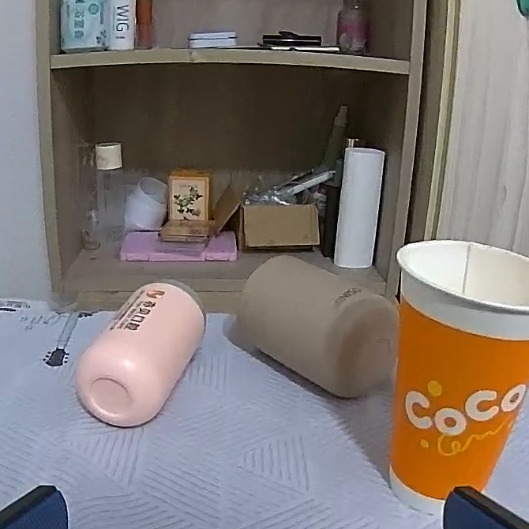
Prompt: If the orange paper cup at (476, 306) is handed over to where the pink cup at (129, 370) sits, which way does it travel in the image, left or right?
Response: left

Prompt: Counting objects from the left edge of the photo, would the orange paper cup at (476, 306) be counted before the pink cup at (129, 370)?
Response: no

